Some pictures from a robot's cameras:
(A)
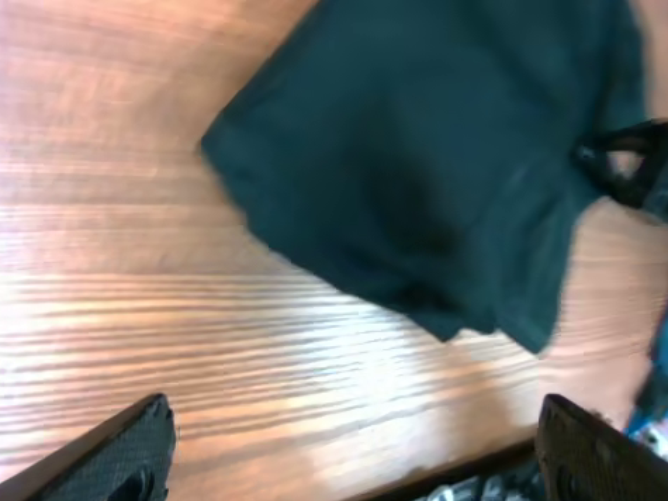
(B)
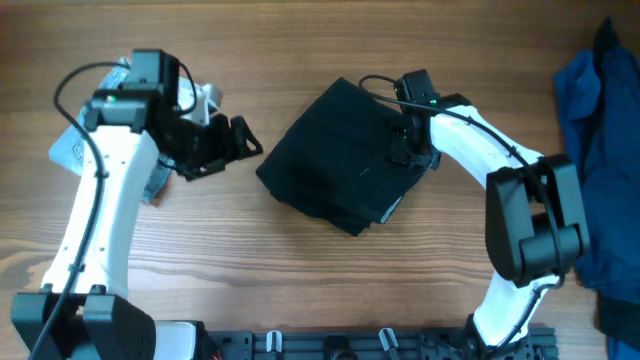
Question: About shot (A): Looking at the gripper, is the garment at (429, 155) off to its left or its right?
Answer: Right, that's it.

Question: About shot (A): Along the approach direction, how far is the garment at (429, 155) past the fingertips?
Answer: Approximately 23.0 cm.

